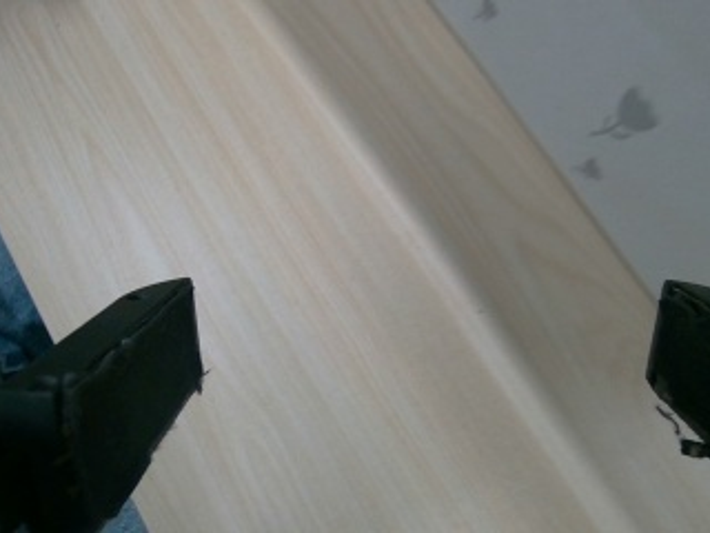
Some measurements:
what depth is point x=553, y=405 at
24.2 cm

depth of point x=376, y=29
29.2 cm

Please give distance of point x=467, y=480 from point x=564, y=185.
16.7 cm

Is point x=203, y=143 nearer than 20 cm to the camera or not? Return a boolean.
False

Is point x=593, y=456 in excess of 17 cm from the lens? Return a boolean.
True

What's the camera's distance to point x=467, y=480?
23.8 cm

